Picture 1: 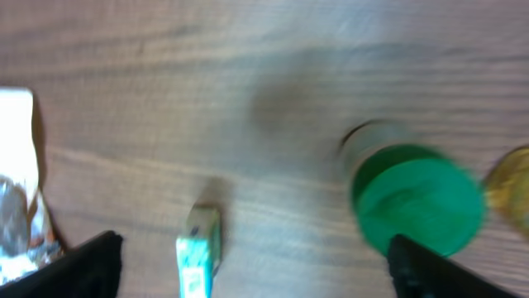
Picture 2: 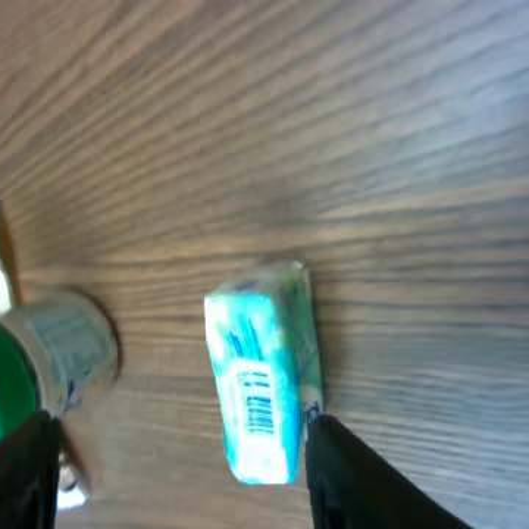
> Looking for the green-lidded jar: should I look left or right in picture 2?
Left.
